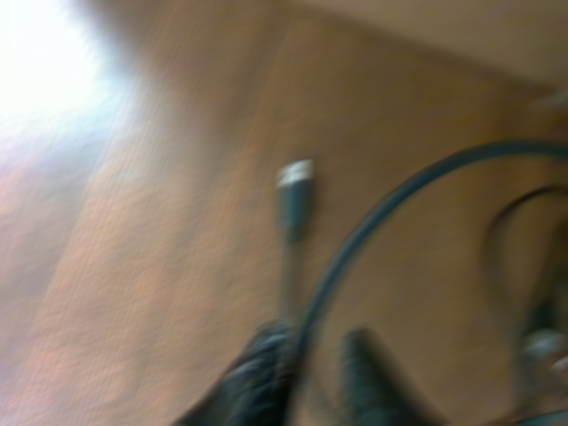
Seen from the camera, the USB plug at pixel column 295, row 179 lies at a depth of 24 cm.
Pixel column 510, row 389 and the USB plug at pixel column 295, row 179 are 19 cm apart.
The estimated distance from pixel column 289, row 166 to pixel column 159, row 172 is 8 cm.
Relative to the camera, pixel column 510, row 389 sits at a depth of 23 cm.
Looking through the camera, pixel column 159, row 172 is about 24 cm away.
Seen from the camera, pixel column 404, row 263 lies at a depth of 24 cm.
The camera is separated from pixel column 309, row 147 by 25 cm.
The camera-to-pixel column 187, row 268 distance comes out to 24 cm.
